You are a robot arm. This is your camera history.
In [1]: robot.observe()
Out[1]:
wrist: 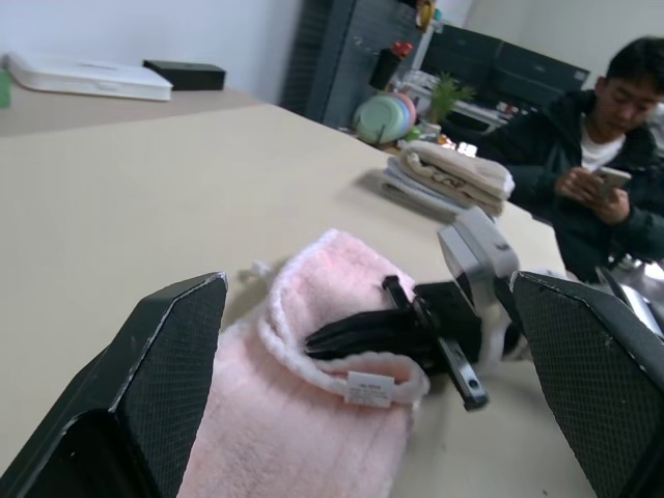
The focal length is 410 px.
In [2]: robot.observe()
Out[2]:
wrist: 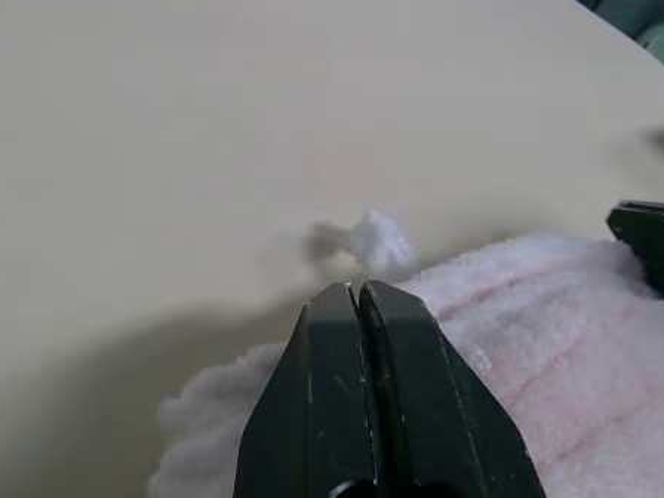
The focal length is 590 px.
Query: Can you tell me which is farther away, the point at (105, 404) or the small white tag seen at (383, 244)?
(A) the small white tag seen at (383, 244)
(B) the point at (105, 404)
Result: A
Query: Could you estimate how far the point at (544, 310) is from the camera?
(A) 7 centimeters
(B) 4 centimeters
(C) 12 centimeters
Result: C
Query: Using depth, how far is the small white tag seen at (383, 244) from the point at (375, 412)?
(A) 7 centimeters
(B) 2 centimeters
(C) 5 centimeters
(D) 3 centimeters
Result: A
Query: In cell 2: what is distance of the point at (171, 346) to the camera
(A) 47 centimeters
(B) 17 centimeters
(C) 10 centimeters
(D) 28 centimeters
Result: C
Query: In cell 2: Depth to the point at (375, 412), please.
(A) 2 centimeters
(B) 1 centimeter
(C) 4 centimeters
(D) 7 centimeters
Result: D
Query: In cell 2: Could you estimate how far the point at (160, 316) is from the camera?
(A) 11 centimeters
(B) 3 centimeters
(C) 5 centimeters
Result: A
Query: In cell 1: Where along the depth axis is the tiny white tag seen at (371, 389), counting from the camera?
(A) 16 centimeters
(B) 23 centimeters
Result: B
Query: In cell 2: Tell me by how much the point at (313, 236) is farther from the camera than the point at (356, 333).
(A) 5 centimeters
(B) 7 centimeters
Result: B
